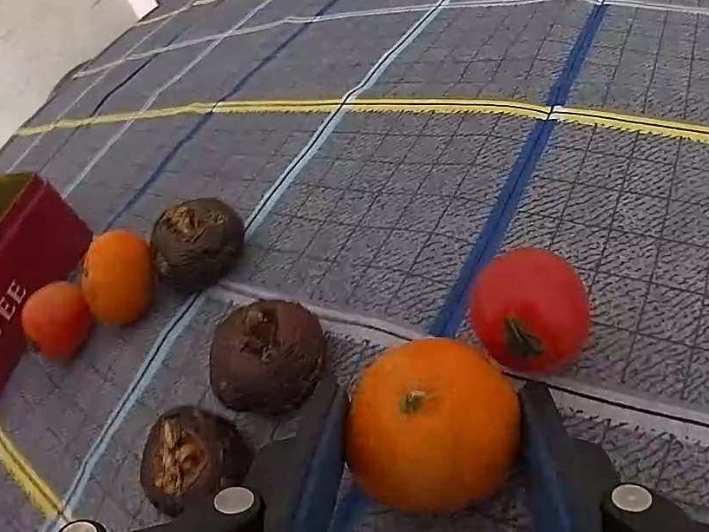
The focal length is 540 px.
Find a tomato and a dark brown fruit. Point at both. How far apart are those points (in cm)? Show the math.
Tomato: at (528, 305), depth ~ 11.9 cm
Dark brown fruit: at (268, 352), depth ~ 14.1 cm
Gap in the image plane ~ 6.8 cm
Depth gap = 14.1 - 11.9 = 2.2 cm
Distance = sqrt(gap in the image plane**2 + depth gap**2) = sqrt(6.8**2 + 2.2**2) = 7.1 cm
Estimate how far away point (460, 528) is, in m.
0.113
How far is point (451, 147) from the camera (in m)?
0.203
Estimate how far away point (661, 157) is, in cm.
17.0
